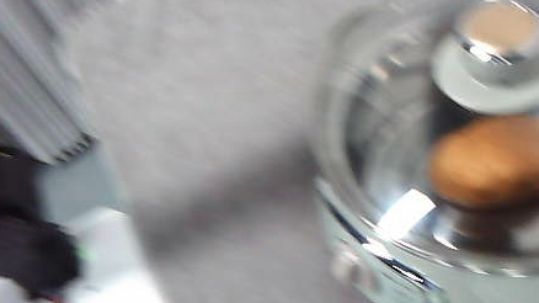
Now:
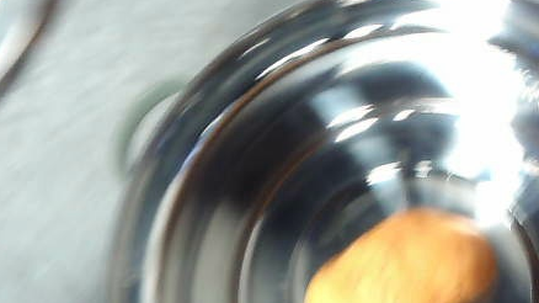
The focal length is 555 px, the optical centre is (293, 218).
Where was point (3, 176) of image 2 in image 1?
[181, 76]
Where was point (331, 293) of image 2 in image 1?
[462, 148]
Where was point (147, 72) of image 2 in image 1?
[320, 42]
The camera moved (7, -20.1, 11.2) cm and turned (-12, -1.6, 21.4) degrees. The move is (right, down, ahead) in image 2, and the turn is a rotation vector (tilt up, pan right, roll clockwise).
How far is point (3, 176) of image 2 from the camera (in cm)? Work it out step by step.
Same point in image 1: (181, 76)
Lens distortion: small
With the camera's turn undone = (181, 76) rotated by (12, 1.6, -21.4) degrees = (120, 1)
Parallax in y = 1 − 176 = -175 px
Pixels from centre = 1 − 218 = -217 px
Depth = (focal length × move down − pixels from centre × move ahead) / parallax = (555 × (-20.1) − (-217) × 11.2) / (-175) = (-11155.5 − (-2430.4)) / (-175) = -8725.1 / (-175) = 49.9 cm
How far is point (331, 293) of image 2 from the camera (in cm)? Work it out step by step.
Same point in image 1: (462, 148)
Lens distortion: small
With the camera's turn undone = (462, 148) rotated by (12, 1.6, -21.4) degrees = (427, -39)
Parallax in y = -39 − 293 = -332 px
Pixels from centre = -39 − 218 = -257 px
Depth = (focal length × move down − pixels from centre × move ahead) / parallax = (555 × (-20.1) − (-257) × 11.2) / (-332) = (-11155.5 − (-2878.4)) / (-332) = -8277.1 / (-332) = 24.9 cm
